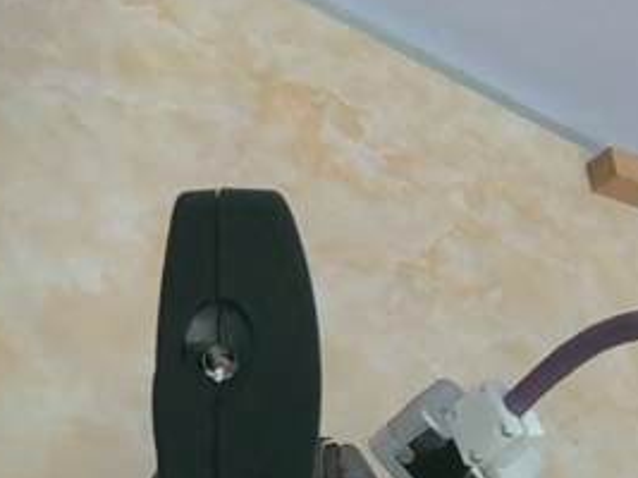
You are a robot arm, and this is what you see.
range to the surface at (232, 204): 9.0 cm.
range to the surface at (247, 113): 59.1 cm.
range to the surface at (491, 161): 69.3 cm.
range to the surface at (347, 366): 53.6 cm.
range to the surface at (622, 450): 61.8 cm.
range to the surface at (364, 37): 68.8 cm.
